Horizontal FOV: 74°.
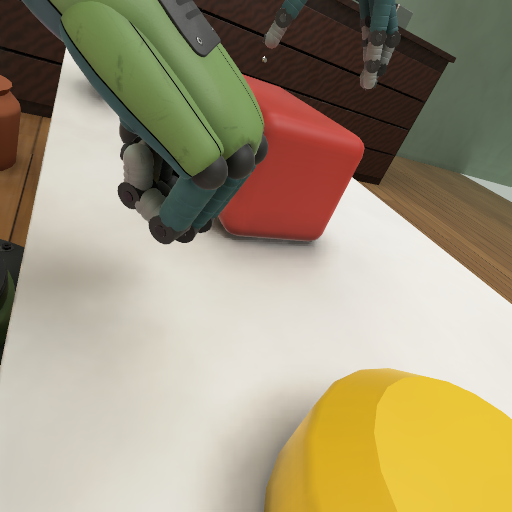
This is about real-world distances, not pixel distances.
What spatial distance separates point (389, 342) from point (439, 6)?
3909mm

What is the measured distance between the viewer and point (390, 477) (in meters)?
0.119

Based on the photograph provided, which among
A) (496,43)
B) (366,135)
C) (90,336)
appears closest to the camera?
(90,336)

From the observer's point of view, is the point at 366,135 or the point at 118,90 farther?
the point at 366,135

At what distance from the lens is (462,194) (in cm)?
337.1

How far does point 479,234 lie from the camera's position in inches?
92.46

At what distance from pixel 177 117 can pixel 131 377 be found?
0.483 ft

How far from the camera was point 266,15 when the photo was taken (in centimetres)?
155.5

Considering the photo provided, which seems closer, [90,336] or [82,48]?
[82,48]

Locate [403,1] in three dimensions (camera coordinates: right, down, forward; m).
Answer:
(1.266, -2.184, 2.900)

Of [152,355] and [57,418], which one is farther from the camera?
[152,355]

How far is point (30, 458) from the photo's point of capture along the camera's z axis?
14.7cm

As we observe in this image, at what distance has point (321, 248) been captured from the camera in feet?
1.329

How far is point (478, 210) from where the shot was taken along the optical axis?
2998 millimetres

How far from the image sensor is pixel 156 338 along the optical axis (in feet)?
0.722

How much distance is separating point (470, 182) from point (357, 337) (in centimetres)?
481.3

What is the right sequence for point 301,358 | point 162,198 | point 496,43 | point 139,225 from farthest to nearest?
point 496,43 > point 139,225 > point 301,358 > point 162,198

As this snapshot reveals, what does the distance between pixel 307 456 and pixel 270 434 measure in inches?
2.40

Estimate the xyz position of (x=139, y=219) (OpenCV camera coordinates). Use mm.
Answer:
(-112, -35, 326)

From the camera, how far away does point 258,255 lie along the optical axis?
345 mm

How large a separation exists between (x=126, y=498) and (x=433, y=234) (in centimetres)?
217.2

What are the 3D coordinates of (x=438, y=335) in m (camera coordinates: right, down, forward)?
(0.181, 0.079, 0.336)

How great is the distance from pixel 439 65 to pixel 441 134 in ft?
7.354
